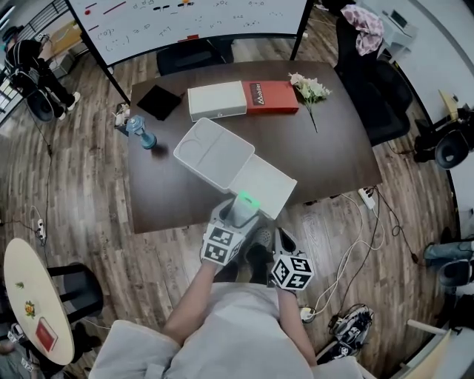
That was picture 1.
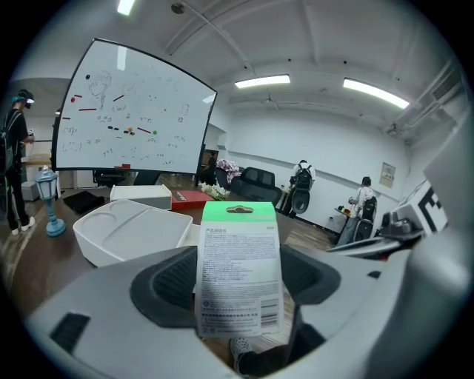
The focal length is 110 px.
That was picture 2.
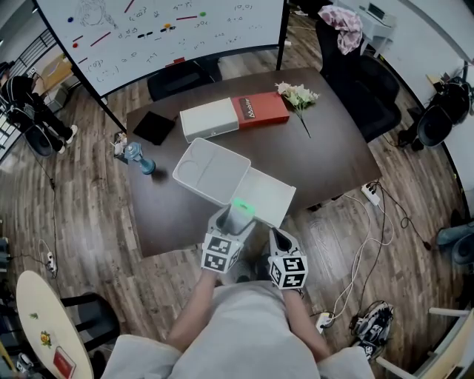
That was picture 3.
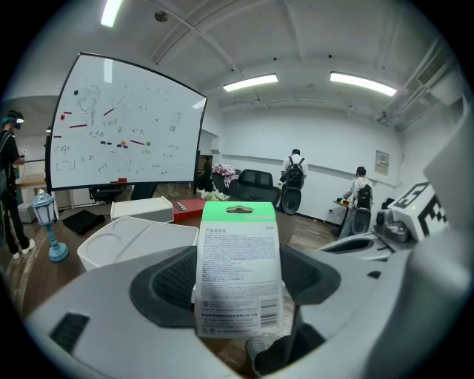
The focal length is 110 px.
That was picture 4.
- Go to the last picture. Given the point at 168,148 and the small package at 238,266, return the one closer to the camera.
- Going with the small package at 238,266.
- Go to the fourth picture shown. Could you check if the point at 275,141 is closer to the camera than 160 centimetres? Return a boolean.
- false
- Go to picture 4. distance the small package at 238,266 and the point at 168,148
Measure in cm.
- Close to 102 centimetres.
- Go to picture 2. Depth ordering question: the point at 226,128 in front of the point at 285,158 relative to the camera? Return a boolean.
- false
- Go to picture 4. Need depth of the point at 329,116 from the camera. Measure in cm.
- Estimated at 208 centimetres.
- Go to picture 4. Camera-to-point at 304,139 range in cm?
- I'd say 252 centimetres.
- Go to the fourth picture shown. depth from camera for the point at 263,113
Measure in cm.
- Close to 297 centimetres.
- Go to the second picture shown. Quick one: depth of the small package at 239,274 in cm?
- About 7 centimetres.
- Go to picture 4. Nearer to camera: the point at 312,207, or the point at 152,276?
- That's the point at 152,276.
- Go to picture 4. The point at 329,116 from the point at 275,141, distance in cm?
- It comes to 163 centimetres.
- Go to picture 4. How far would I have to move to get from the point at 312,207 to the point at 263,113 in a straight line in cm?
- I get 308 centimetres.
